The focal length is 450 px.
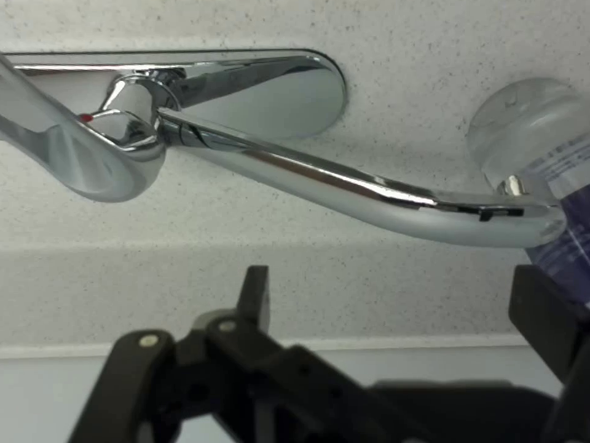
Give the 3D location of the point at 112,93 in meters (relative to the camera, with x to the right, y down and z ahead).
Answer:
(-0.109, -0.076, 0.270)

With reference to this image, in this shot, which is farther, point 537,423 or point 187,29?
point 187,29

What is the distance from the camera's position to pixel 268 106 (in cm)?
30.0

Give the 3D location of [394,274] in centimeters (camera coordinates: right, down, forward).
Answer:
(8.2, 4.3, 36.7)

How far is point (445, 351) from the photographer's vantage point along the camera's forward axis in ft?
1.056

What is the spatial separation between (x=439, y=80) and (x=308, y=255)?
0.566ft

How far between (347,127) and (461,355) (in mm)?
182

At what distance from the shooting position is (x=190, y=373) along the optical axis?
112 millimetres

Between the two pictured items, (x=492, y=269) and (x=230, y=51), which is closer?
(x=230, y=51)

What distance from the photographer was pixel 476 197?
18.4 centimetres

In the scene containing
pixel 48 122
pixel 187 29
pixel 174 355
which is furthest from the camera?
pixel 187 29

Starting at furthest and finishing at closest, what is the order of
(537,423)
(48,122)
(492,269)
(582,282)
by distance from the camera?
(492,269) → (582,282) → (48,122) → (537,423)

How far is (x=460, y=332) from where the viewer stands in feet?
1.058

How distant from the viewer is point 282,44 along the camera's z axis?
281 mm

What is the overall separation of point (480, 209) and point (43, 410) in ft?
0.981

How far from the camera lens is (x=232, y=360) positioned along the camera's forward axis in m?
0.103

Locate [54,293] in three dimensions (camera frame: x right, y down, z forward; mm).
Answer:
(-189, 57, 357)

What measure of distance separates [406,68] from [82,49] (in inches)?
8.06

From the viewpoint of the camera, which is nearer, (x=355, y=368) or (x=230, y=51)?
(x=230, y=51)

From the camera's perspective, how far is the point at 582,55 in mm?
287

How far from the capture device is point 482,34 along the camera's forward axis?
0.278 meters

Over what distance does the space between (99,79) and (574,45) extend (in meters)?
0.299

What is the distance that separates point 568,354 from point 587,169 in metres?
0.152
